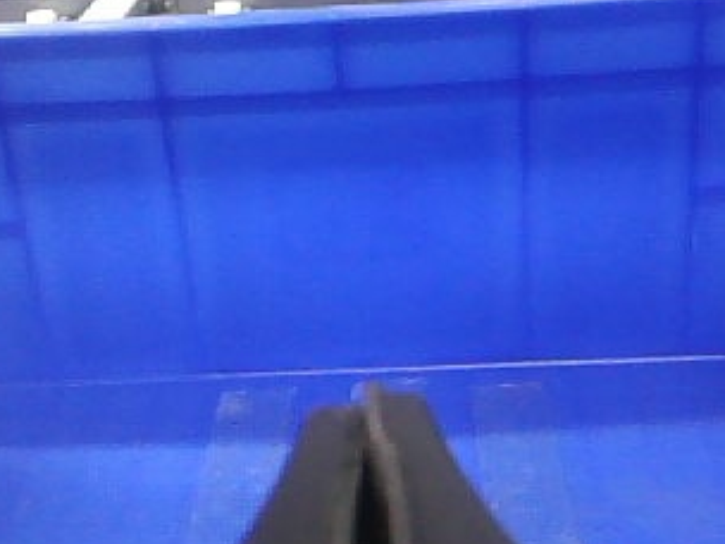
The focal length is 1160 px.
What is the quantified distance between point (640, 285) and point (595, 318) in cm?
2.3

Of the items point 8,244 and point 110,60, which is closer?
point 110,60

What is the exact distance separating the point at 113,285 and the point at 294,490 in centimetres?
38.6

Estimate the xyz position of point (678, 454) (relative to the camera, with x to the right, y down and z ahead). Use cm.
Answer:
(11.4, 6.5, 43.1)

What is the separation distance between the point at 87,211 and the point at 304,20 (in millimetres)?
116

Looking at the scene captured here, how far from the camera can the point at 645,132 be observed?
17.05 inches

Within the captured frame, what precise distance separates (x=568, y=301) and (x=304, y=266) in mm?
106

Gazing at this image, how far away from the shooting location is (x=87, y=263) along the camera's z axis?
0.467 metres

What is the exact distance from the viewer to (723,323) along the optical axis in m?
0.470

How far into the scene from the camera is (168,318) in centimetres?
47.7

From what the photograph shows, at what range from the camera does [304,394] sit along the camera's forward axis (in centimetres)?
47.5

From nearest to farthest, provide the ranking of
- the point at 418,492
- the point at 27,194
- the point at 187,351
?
the point at 418,492
the point at 27,194
the point at 187,351

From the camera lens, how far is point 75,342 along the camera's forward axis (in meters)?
0.484

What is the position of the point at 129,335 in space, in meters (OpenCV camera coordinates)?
(-0.095, 0.026, 0.481)

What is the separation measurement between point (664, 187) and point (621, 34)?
64 millimetres

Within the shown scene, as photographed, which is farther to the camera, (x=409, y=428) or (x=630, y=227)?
(x=630, y=227)

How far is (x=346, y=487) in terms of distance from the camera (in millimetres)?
97

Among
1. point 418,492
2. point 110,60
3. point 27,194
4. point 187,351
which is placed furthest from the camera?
point 187,351

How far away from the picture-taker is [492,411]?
0.458m

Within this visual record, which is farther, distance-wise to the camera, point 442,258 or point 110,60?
point 442,258

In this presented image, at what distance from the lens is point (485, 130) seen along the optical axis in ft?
1.424

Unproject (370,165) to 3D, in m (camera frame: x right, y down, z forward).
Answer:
(0.003, -0.040, 0.442)

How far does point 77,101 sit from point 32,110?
0.018 m
